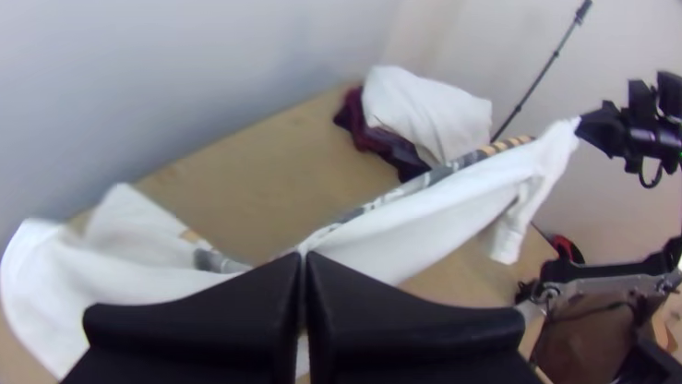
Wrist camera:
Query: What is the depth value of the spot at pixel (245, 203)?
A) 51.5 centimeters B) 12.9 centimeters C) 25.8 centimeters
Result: A
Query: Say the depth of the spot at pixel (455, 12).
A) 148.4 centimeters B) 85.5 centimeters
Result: A
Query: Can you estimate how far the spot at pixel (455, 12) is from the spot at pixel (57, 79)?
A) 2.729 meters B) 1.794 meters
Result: B
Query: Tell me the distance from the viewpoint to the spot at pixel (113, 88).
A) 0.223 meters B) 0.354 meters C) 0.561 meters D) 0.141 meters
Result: B
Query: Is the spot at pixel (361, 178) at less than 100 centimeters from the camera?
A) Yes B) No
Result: A
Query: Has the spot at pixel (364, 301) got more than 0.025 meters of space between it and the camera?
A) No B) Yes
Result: B
